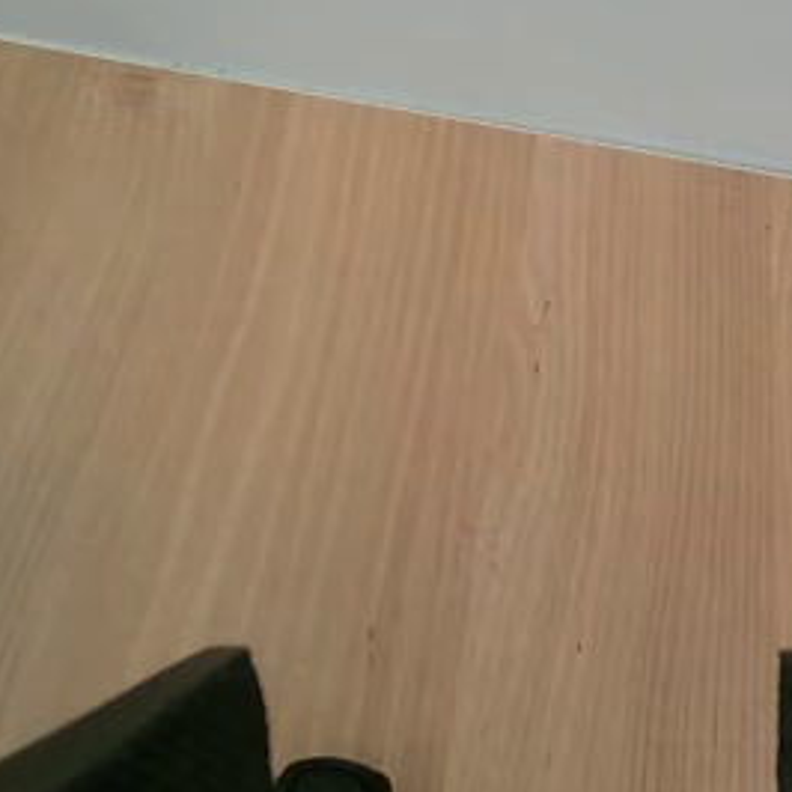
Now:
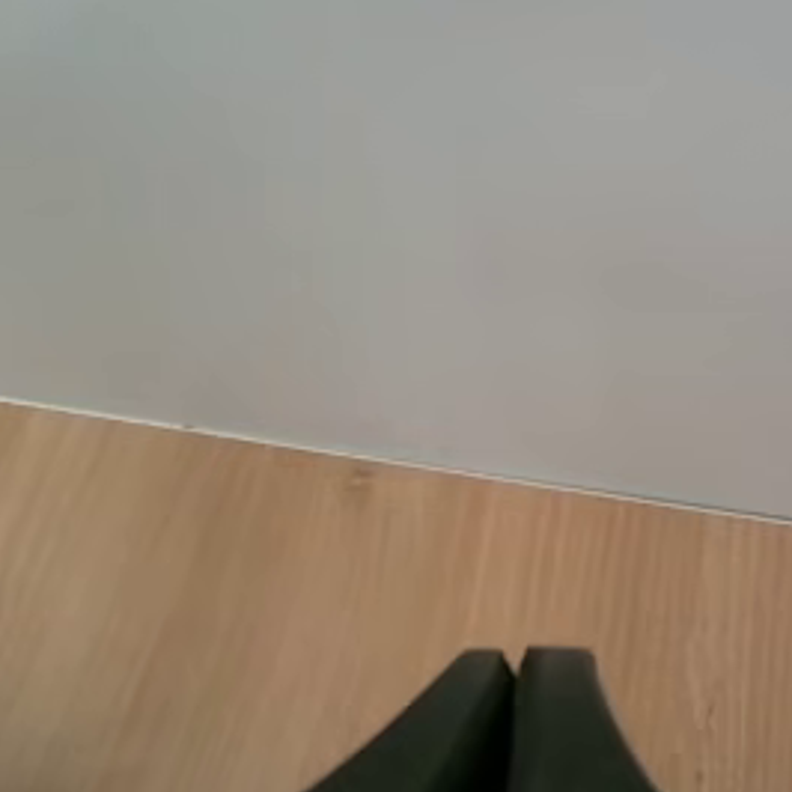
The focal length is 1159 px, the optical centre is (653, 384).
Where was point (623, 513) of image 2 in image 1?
[444, 131]
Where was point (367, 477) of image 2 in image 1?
[148, 82]
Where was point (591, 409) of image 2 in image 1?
out of view
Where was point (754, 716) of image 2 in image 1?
[594, 314]
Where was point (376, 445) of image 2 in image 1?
[157, 44]
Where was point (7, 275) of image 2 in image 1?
out of view
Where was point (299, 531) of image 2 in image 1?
[61, 130]
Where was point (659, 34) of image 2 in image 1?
out of view
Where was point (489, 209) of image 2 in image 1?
out of view
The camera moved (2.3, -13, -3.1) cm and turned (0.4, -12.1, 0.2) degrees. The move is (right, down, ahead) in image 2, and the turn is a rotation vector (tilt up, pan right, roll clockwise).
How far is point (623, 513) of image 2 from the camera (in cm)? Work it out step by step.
Match in image 1: (444, 131)
Lens distortion: small
With the camera's turn undone = (444, 131) rotated by (-0.4, 12.1, -0.2) degrees = (690, 144)
Parallax in y = 144 - 513 = -369 px
Pixels from centre = 144 - 384 = -240 px
Depth = (focal length * move down - pixels from centre * move ahead) / parallax = (1159 * (-13) - (-240) * (-3.1)) / (-369) = (-15067 - 744) / (-369) = -15811 / (-369) = 42.8 cm
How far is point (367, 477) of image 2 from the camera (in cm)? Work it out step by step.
Match in image 1: (148, 82)
Lens distortion: small
With the camera's turn undone = (148, 82) rotated by (-0.4, 12.1, -0.2) degrees = (418, 111)
Parallax in y = 111 - 477 = -366 px
Pixels from centre = 111 - 384 = -273 px
Depth = (focal length * move down - pixels from centre * move ahead) / parallax = (1159 * (-13) - (-273) * (-3.1)) / (-366) = (-15067 - 846.3) / (-366) = -15913.3 / (-366) = 43.5 cm
